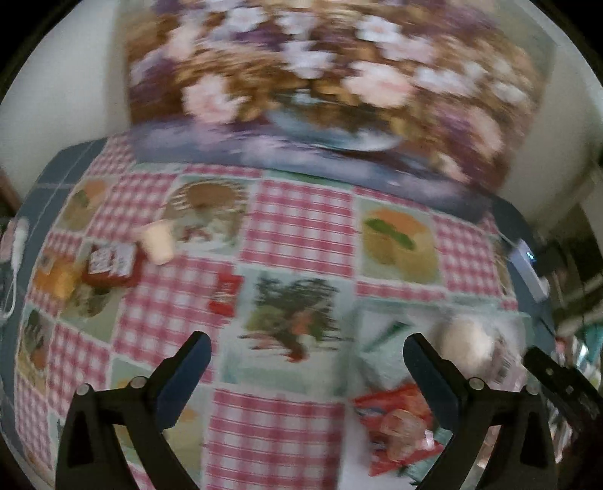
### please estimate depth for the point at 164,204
Approximately 0.256 meters.

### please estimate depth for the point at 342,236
Approximately 0.265 meters.

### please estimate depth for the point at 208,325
Approximately 0.203 meters.

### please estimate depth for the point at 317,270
Approximately 0.243 meters.

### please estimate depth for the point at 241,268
Approximately 0.233 meters.

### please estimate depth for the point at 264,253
Approximately 0.243 meters.

